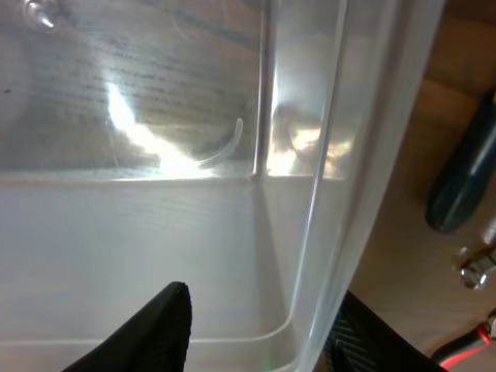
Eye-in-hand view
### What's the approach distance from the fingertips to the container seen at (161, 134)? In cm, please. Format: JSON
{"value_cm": 8.9}

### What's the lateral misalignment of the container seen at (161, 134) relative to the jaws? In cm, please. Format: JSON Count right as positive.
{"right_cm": -4.4}

